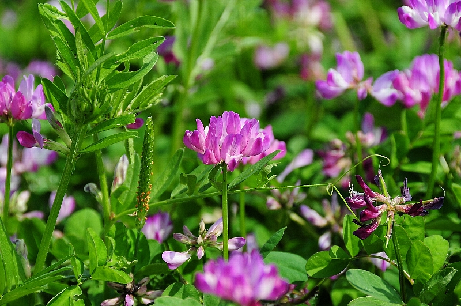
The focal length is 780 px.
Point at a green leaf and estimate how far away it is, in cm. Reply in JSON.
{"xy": [139, 24], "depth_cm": 22.7}
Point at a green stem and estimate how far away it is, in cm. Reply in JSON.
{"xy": [438, 117], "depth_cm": 24.5}
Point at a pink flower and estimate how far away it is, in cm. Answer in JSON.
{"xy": [226, 140], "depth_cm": 21.4}
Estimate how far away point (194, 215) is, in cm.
29.1
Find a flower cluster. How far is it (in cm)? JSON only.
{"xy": [385, 206], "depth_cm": 21.9}
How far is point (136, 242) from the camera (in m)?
0.233
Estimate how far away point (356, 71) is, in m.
0.288
